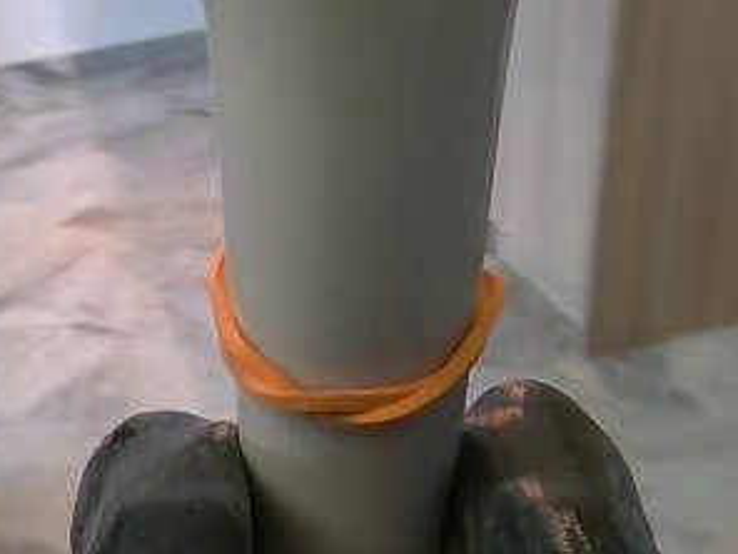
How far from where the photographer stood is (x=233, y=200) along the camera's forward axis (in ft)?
0.253

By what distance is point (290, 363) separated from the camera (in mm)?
77

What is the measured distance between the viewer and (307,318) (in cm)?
7.5

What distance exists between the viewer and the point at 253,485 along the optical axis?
0.084m

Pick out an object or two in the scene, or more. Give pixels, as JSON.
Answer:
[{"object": "orange rubber band", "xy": [345, 403]}]

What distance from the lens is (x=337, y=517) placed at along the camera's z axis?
8.4 centimetres

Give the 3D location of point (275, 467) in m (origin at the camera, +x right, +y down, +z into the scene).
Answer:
(-0.008, 0.016, 0.082)

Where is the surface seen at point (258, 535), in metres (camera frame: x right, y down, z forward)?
(-0.010, 0.022, 0.085)

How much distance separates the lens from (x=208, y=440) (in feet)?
0.293

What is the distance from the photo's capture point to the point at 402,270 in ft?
0.242

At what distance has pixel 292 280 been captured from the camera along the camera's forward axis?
74 mm
